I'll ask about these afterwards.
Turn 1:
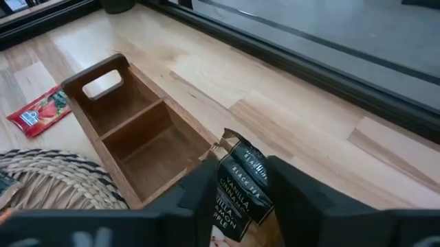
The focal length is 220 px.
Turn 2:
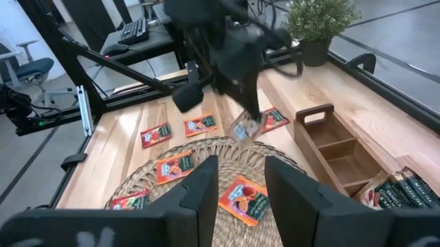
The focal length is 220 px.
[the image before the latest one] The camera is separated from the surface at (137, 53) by 354 millimeters.
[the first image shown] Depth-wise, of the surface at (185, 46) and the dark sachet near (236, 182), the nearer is the dark sachet near (236, 182).
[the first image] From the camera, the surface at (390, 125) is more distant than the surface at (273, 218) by 106 millimeters.
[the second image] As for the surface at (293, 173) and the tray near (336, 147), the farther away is the tray near (336, 147).
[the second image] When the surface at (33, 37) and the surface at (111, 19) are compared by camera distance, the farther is the surface at (111, 19).
